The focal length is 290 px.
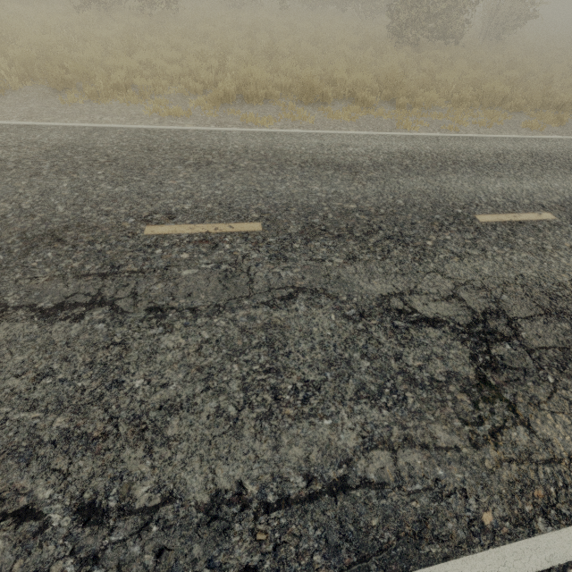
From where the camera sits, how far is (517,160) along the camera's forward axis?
6.42m

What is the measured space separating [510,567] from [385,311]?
2105mm

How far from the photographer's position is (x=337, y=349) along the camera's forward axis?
2.85 meters

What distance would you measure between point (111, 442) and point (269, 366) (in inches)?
52.9

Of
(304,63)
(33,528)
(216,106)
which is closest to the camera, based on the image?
(33,528)

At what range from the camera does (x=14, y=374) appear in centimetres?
240

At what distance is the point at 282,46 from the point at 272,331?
13068mm

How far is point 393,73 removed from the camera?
966cm

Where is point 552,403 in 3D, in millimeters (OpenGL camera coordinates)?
(2540, -1119, -2723)

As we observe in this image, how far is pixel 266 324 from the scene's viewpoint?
116 inches

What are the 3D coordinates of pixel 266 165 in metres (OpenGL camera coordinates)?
(-0.35, 2.17, -5.15)

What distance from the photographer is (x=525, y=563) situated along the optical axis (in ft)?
6.54

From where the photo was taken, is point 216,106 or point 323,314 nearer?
point 323,314

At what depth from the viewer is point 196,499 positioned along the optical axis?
201 cm

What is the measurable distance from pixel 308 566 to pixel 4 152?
6.81 meters

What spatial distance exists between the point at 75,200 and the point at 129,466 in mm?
3580

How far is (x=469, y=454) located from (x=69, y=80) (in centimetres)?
1084

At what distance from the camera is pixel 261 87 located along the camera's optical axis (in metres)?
8.02

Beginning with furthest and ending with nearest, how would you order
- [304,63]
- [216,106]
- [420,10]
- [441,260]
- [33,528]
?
[420,10], [304,63], [216,106], [441,260], [33,528]

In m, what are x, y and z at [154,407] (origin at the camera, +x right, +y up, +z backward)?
(-1.08, -1.00, -2.35)

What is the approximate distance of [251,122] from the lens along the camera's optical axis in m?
7.02

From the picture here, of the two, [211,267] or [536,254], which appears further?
[536,254]
